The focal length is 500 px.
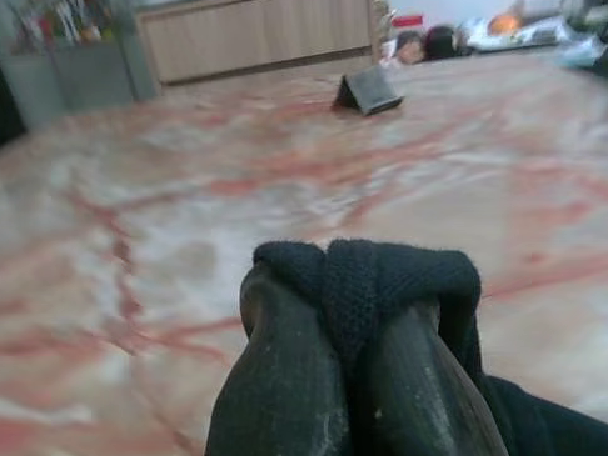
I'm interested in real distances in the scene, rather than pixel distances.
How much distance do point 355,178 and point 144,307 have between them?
0.670 feet

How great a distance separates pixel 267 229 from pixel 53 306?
0.145 metres

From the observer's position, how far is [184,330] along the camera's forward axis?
9.95 inches

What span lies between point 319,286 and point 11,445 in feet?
0.648

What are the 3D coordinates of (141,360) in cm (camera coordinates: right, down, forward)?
(-7.9, 6.5, 23.7)

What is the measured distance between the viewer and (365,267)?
7.8 centimetres

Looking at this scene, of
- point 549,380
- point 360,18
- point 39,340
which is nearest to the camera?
point 549,380

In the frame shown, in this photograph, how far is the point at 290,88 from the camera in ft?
2.537

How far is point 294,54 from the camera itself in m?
1.143

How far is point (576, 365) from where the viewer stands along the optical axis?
19.1 cm

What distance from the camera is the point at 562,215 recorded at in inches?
11.93

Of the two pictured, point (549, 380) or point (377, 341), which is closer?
point (377, 341)

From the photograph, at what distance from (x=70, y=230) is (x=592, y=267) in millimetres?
378

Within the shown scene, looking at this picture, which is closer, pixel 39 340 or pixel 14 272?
pixel 39 340

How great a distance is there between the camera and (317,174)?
433mm

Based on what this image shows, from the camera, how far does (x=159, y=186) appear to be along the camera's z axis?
0.475 m

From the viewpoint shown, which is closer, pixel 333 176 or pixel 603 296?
pixel 603 296

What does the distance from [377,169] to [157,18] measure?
871 mm

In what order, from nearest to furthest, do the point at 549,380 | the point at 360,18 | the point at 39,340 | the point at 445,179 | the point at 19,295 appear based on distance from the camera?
the point at 549,380 < the point at 39,340 < the point at 19,295 < the point at 445,179 < the point at 360,18

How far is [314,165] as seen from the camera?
1.493 ft

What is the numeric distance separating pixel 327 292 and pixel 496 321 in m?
0.174

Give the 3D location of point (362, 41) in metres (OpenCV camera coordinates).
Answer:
(0.129, -0.412, 1.135)

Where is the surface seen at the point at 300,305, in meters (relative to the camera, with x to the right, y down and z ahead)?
(0.000, 0.012, 0.074)
